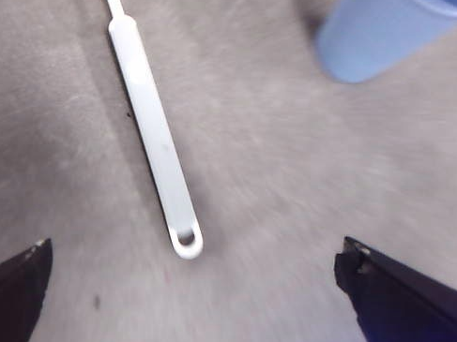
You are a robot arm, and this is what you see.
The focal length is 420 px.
[request] Toward the brush handle at pixel (153, 120), does the cup at pixel (403, 8) need to move up or down in the image?
A: down
B: up
[reply] A: down
[request] To be centred horizontally in the shot, must the brush handle at pixel (153, 120) move to the right or to the left?
A: right
B: left
[reply] A: right
[request] From the viewpoint of the camera, is the brush handle at pixel (153, 120) to the right or left of the cup at pixel (403, 8)?
A: left
B: right
[reply] A: left
[request] Looking at this image, if the gripper moves 30 centimetres forward, will the fingertips stop short of the cup at pixel (403, 8)?
A: No
B: Yes
[reply] A: No
